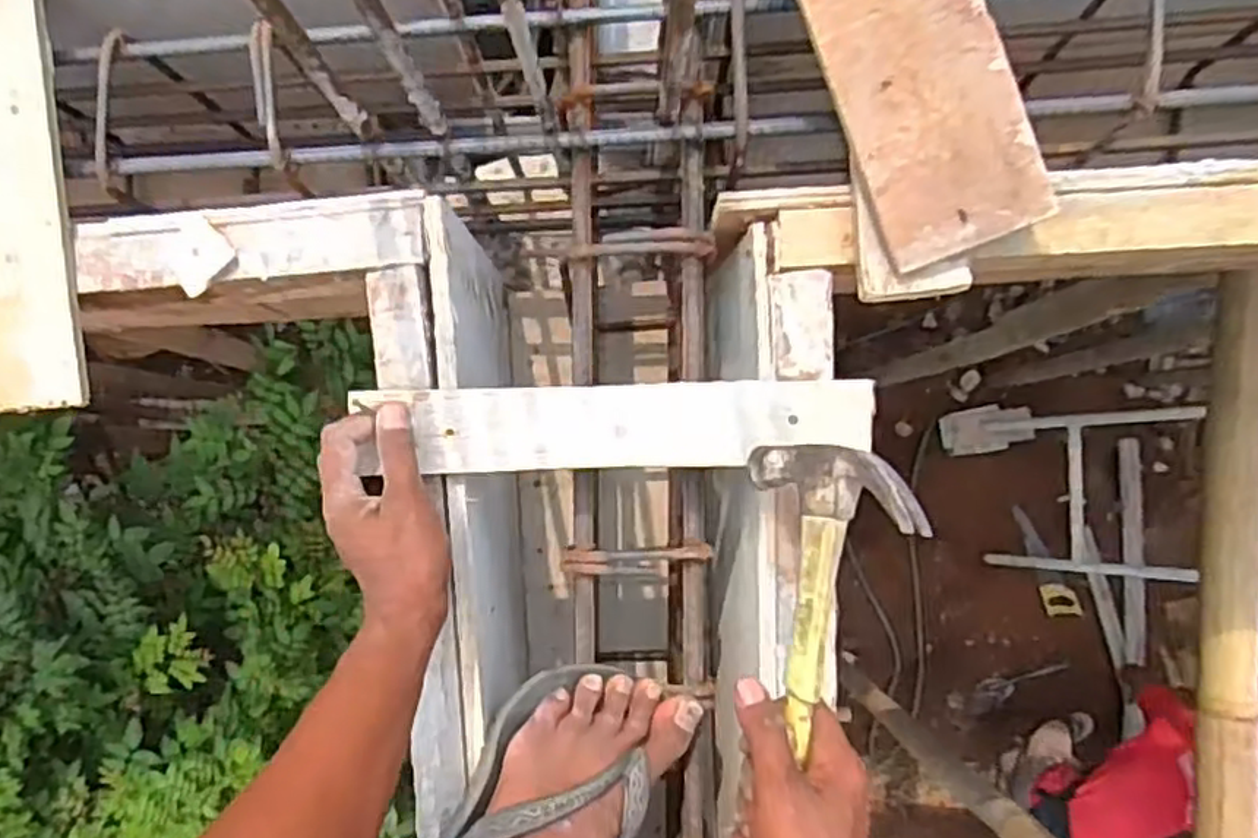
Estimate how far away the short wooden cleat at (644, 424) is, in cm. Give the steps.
Endpoints: (351, 411), (875, 398)
Real size ≈ 33.9 cm
Apparent size = √((875 - 351)² + (411 - 398)²) = 524 px
Focal length ≈ 890 px
Distance = focal length · real size / apparent size = 890 · 33.9 / 524 = 57.6 cm
